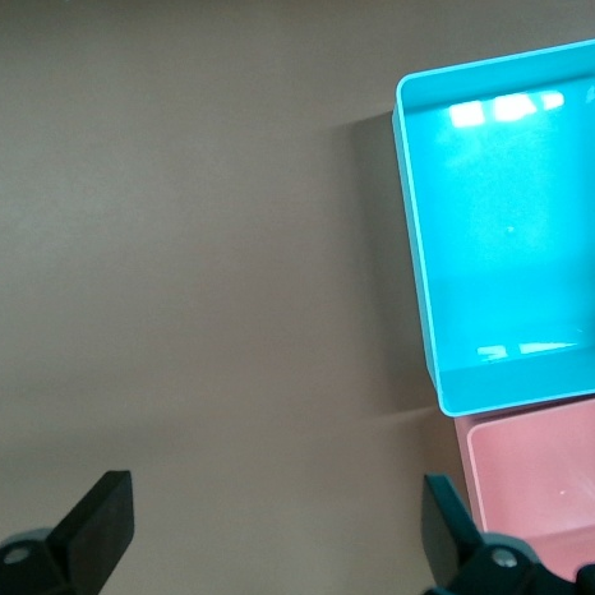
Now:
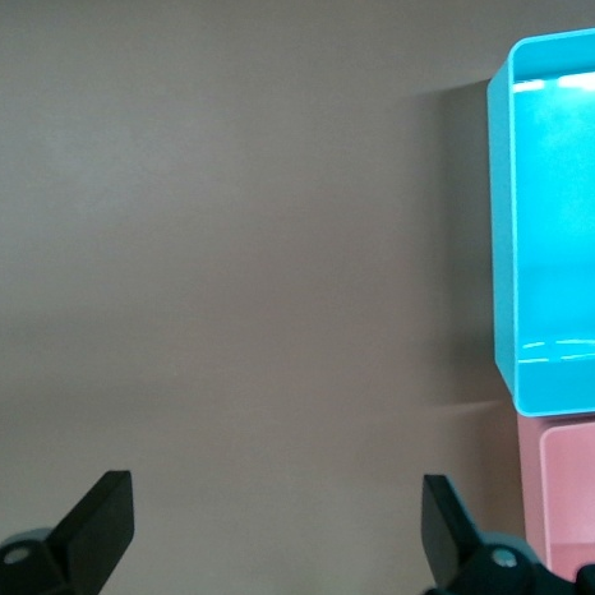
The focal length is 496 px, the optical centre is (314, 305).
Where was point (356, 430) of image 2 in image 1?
[305, 446]
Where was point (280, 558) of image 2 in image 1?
[243, 579]
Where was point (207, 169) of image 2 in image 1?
[141, 208]
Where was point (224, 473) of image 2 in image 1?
[181, 499]
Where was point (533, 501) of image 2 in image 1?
[474, 498]
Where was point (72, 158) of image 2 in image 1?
[11, 207]
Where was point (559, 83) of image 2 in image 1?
[453, 111]
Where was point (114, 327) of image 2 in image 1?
[63, 365]
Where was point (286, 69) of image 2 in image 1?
[207, 113]
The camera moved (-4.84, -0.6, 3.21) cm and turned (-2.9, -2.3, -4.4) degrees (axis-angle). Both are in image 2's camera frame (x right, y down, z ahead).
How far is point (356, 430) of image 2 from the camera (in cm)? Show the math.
Same point in image 1: (305, 446)
Lens distortion: small
With the camera's turn undone = (305, 446) rotated by (2.9, 2.3, 4.4) degrees = (315, 419)
Parallax in x = 315 − 356 = -41 px
Pixels from centre = 315 − 314 = 1 px
Depth = (focal length × move right − pixels from centre × move ahead) / parallax = (496 × (-4.84) − 1 × 3.21) / (-41) = (-2400.64 − 3.21) / (-41) = -2403.85 / (-41) = 58.6 cm
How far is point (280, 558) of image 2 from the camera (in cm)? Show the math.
Same point in image 1: (243, 579)
Lens distortion: small
With the camera's turn undone = (243, 579) rotated by (2.9, 2.3, 4.4) degrees = (246, 540)
Parallax in x = 246 − 280 = -34 px
Pixels from centre = 246 − 314 = -68 px
Depth = (focal length × move right − pixels from centre × move ahead) / parallax = (496 × (-4.84) − (-68) × 3.21) / (-34) = (-2400.64 − (-218.28)) / (-34) = -2182.36 / (-34) = 64.2 cm
